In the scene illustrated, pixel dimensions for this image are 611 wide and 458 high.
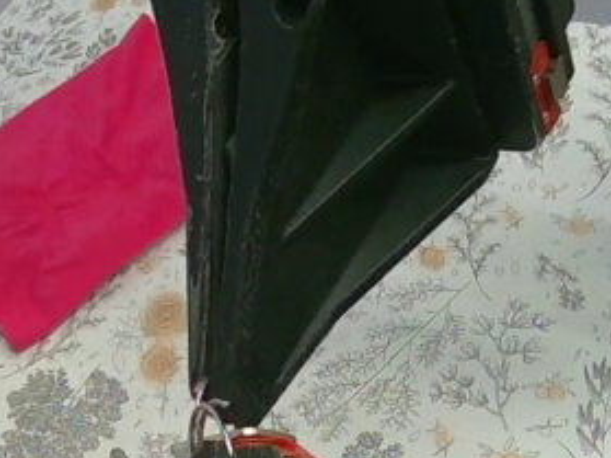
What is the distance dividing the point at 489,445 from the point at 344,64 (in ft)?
1.340

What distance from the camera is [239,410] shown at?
0.162 meters

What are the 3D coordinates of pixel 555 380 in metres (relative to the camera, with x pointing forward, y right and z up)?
(0.551, 0.160, -0.098)

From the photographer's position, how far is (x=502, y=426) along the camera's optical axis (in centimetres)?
53.3

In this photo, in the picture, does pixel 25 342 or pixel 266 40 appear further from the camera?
pixel 25 342

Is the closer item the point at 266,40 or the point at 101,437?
the point at 266,40

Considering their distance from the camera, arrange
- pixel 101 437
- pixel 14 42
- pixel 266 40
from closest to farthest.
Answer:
1. pixel 266 40
2. pixel 101 437
3. pixel 14 42

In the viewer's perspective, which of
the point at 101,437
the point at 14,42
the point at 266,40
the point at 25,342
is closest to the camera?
the point at 266,40

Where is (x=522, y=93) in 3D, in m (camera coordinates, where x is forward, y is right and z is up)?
(0.173, 0.042, 0.026)

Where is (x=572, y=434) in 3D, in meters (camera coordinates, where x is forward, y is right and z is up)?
(0.524, 0.165, -0.127)

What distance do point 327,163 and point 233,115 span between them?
0.069 feet

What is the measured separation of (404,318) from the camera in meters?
0.594

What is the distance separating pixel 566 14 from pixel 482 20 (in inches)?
0.89

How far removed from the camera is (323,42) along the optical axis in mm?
160

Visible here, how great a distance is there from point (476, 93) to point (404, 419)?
397 mm

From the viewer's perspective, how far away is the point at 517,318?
0.584m

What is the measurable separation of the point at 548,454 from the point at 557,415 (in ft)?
0.093

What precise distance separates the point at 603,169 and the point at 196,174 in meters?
0.557

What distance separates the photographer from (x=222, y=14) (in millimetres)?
155

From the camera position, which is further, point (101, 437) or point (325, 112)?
point (101, 437)

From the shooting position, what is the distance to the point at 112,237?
651 mm

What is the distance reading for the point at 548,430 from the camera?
0.527 m

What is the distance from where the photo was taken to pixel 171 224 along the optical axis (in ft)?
2.173
